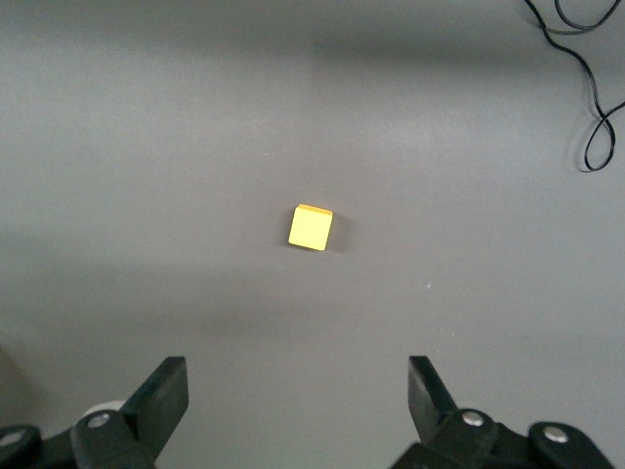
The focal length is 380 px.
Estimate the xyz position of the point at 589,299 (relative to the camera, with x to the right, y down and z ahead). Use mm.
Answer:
(409, 95, 558)

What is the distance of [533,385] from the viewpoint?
585mm

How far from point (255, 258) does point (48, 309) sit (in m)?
0.353

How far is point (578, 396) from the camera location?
0.584m

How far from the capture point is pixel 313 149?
1.777ft

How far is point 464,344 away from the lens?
1.900 ft

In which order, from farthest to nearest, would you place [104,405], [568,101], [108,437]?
[104,405] → [568,101] → [108,437]

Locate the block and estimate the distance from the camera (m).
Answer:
(311,228), 0.510 m

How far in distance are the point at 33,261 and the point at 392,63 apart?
2.041 ft

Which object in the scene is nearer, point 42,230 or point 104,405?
point 42,230

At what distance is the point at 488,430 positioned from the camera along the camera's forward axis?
99 millimetres

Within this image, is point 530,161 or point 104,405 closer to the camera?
point 530,161

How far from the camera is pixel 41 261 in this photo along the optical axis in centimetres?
59.2

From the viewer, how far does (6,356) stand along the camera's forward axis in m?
0.623

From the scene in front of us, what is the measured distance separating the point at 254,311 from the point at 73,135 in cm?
37.7

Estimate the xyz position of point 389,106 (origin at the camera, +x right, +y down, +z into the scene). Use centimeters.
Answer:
(10.3, -18.0, 52.7)

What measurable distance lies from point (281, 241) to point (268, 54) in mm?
266

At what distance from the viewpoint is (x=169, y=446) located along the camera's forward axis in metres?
0.636
